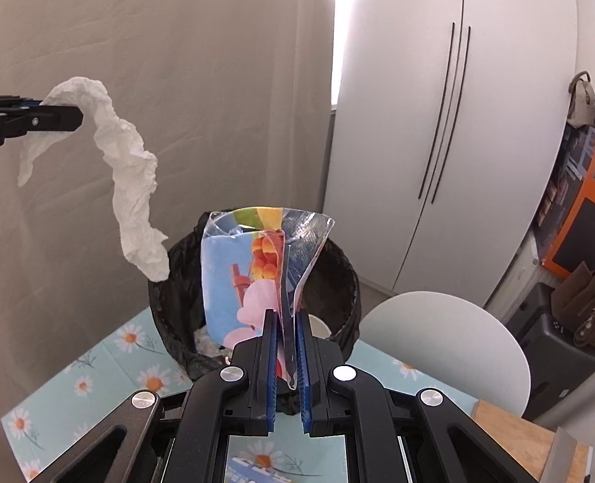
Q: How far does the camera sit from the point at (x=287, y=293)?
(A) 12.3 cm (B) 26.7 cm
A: A
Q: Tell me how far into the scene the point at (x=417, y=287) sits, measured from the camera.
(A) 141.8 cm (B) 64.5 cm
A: A
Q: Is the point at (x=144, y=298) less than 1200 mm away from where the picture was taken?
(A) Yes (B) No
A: A
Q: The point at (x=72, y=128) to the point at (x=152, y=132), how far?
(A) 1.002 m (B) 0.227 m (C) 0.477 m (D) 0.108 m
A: C
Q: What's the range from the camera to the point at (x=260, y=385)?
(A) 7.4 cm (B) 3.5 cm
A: A
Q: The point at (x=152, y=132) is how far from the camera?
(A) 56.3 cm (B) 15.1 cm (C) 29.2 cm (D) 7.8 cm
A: A
